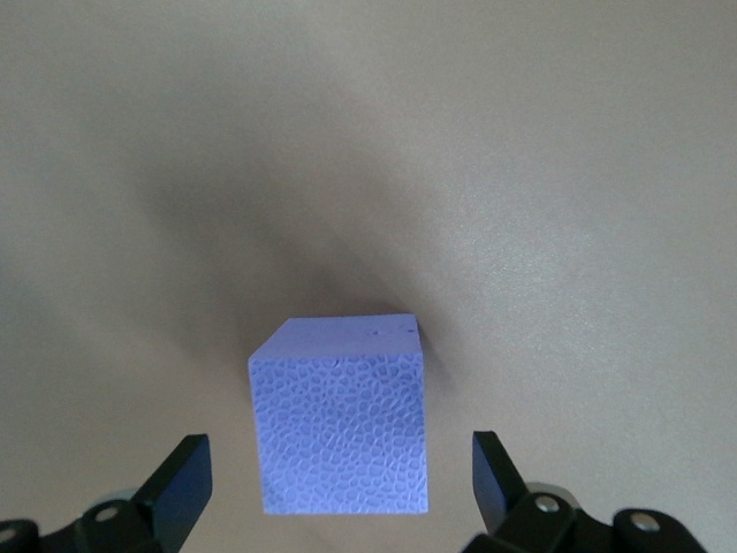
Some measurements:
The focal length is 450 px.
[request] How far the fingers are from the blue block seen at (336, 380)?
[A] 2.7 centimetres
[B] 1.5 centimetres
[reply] A
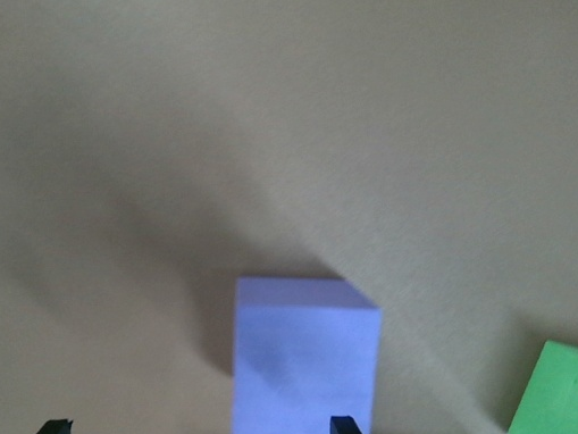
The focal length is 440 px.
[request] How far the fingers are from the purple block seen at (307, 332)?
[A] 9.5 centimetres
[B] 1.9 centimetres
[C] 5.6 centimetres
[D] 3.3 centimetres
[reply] C
